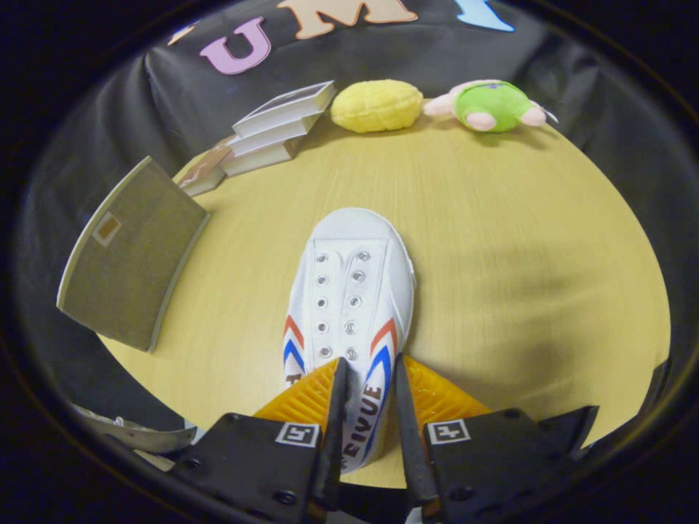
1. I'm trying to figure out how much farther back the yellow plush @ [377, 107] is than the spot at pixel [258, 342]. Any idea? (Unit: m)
0.098 m
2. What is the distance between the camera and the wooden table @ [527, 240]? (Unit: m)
0.187 m
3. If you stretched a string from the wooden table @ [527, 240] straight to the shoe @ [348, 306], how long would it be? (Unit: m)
0.187 m
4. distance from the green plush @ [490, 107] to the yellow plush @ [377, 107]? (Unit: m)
0.180 m
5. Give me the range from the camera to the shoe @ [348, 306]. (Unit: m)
0.161 m
